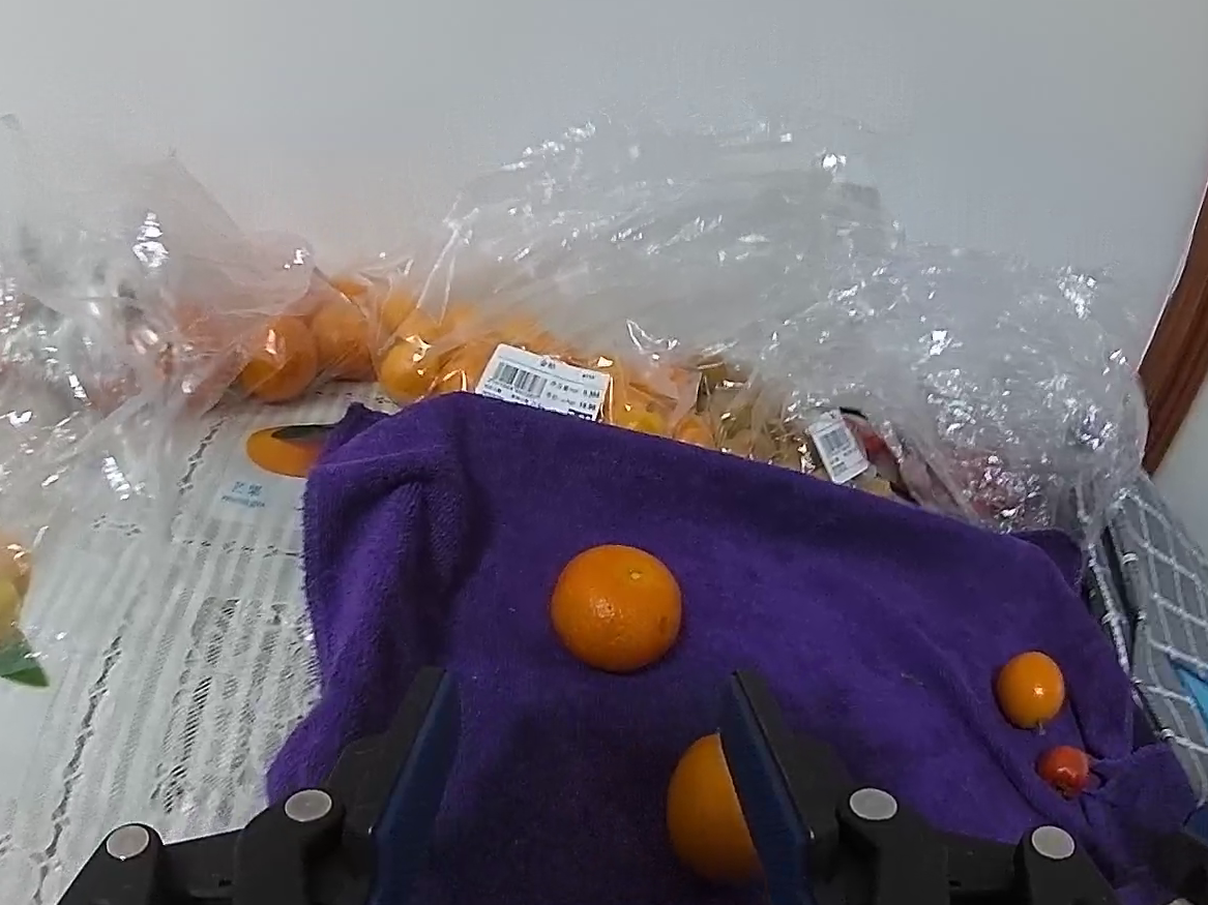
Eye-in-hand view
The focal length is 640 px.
Width-wise, the orange at pixel column 614, row 607 comes in at 4 cm.
The orange at pixel column 614, row 607 sits 18 cm from the camera.
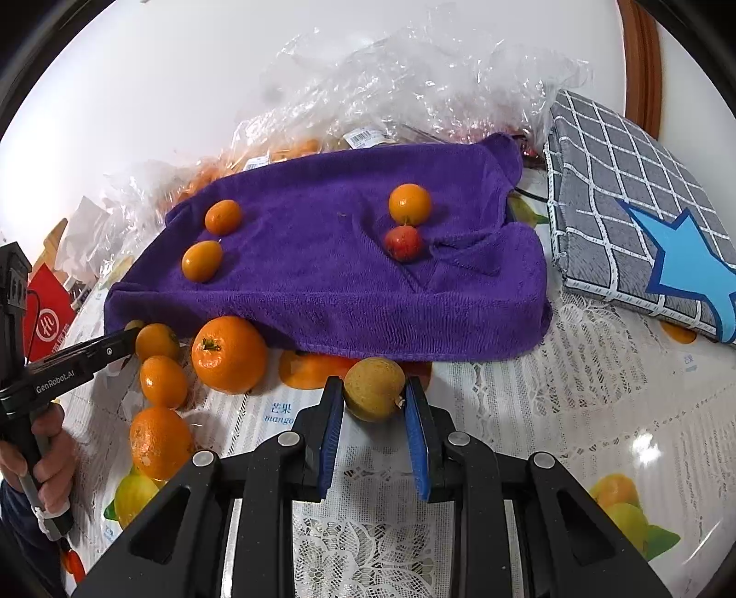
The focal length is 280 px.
Width-wise, the small red fruit at pixel column 402, row 241 comes in at 2 cm.
The small red fruit at pixel column 402, row 241 sits 17 cm from the camera.
